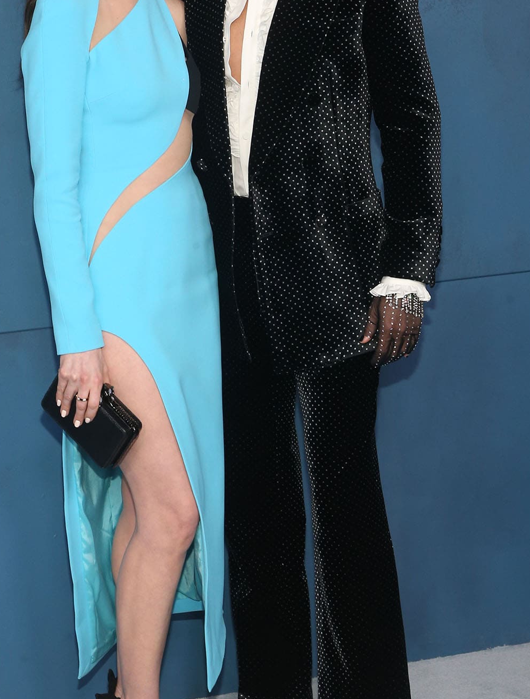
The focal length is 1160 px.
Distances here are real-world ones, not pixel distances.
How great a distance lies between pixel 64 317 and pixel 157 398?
0.26 metres

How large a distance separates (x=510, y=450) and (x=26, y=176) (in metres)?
1.42

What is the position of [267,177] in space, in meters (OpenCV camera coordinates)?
(0.01, -0.33, 2.25)

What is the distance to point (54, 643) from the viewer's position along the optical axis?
2.77 metres

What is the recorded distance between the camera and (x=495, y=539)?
307 centimetres

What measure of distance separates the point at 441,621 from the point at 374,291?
1134 millimetres

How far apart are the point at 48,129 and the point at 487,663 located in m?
1.81

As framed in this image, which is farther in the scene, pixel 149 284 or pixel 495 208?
pixel 495 208

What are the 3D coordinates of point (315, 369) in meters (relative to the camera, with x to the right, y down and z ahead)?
(0.10, 0.04, 2.34)

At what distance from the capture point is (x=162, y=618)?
7.97ft

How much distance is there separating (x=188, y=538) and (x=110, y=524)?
28cm

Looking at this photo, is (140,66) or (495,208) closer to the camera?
(140,66)

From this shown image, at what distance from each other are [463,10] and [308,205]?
815mm

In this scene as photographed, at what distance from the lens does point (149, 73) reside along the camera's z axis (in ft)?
7.18

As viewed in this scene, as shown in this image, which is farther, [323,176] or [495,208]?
[495,208]

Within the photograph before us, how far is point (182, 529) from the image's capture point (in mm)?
2381

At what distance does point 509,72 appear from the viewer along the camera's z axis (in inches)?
111

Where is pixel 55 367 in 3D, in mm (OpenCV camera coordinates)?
(-480, 41, 2635)

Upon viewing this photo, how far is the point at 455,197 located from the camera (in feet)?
9.34

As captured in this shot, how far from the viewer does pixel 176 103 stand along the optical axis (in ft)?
7.34

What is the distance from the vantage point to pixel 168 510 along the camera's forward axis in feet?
7.76
